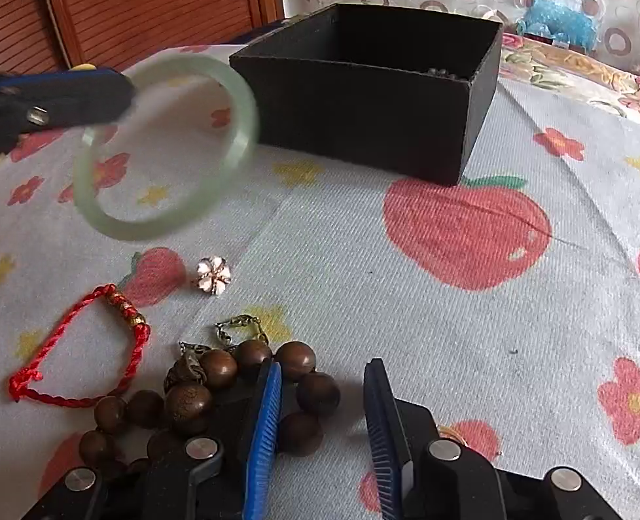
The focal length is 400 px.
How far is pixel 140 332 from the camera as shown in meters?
0.146

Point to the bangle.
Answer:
(114,225)

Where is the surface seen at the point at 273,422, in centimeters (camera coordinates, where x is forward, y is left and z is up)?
(10.2, 1.3, -4.4)

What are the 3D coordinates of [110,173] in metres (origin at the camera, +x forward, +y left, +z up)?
(0.239, 0.139, 0.059)

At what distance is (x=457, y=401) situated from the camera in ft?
0.393

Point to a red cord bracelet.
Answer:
(76, 348)

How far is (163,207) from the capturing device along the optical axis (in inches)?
8.00

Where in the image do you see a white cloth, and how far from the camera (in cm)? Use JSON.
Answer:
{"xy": [586, 292], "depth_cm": 14.1}

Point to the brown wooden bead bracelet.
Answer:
[195,401]

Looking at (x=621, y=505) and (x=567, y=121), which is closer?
(x=621, y=505)

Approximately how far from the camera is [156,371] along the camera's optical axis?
0.452 ft

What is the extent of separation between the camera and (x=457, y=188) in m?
0.190

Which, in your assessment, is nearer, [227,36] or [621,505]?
[621,505]

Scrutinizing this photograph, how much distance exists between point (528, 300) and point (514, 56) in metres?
1.183

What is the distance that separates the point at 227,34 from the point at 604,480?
54.01 inches

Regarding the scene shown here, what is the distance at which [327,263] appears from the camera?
0.542ft

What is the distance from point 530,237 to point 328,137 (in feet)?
0.368

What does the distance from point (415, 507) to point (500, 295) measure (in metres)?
0.100

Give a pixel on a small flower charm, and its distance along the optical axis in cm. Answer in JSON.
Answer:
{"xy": [212, 274], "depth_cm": 15.9}

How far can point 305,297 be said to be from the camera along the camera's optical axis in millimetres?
154

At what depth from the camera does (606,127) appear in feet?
0.742

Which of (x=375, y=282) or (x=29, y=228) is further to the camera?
(x=29, y=228)
